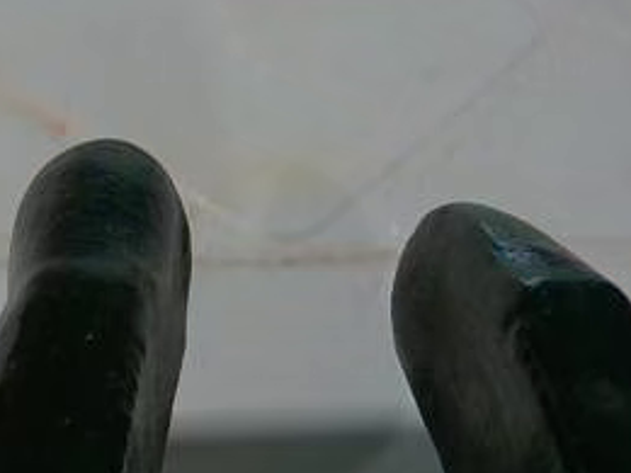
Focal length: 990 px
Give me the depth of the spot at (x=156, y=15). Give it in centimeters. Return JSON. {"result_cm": 19.6}
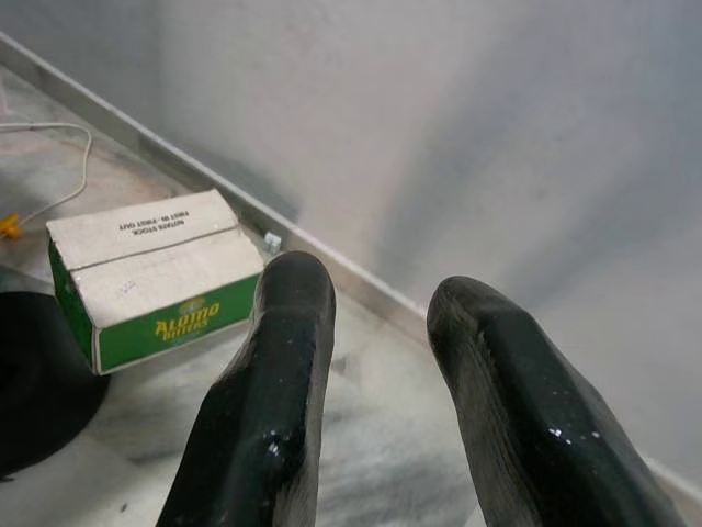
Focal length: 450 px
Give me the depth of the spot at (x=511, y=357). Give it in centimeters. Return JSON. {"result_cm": 6.5}
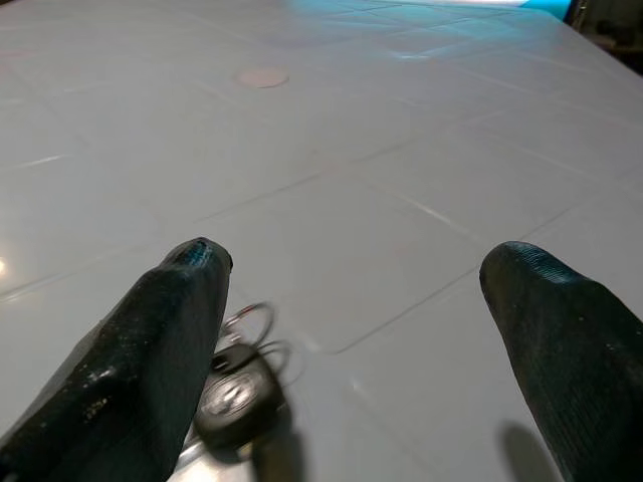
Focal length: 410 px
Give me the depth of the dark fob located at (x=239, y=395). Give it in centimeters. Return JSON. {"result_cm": 14.2}
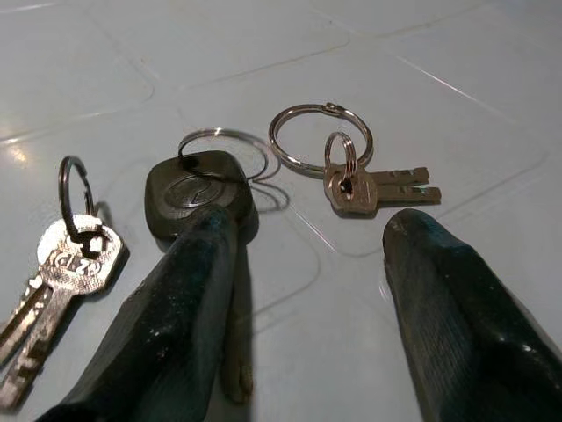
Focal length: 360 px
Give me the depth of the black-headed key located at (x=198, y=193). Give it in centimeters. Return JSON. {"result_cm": 11.0}
